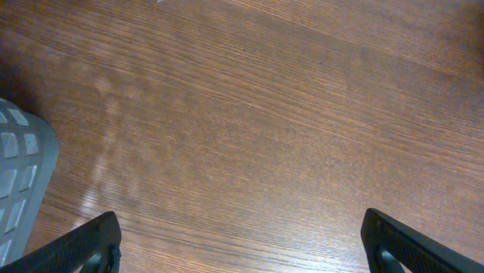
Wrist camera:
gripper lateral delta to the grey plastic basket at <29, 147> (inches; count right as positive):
-7.0
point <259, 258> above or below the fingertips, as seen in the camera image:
below
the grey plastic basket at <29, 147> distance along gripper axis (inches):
4.2
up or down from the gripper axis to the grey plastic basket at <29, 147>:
down
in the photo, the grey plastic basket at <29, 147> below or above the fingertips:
above
